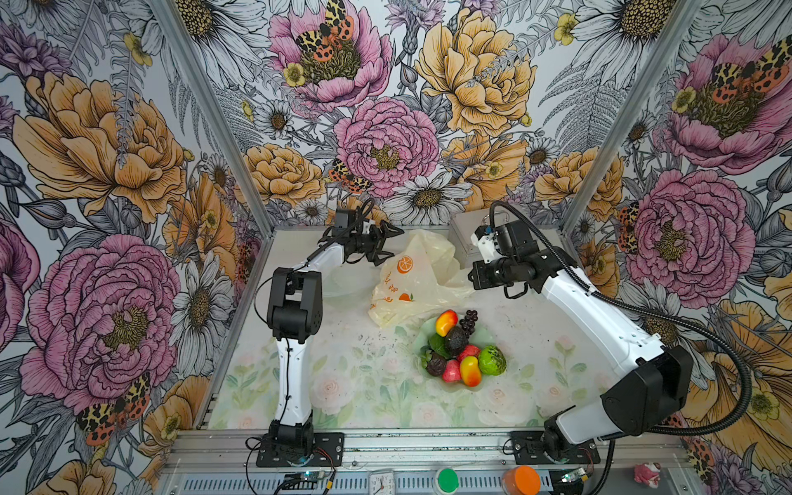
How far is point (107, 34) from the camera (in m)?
0.602
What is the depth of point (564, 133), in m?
0.995
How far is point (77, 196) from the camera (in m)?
0.543
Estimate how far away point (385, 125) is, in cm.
97.4
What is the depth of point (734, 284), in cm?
64.7
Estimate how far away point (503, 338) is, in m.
0.945
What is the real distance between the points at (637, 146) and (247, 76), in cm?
112.8
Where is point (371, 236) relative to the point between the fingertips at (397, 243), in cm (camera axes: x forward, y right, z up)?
-6.8, -7.6, 1.8
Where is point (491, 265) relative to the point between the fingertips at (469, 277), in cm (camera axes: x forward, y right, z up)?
-11.6, 2.8, 3.6
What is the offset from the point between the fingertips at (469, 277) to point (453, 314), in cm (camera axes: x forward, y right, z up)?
7.7, -2.9, -11.2
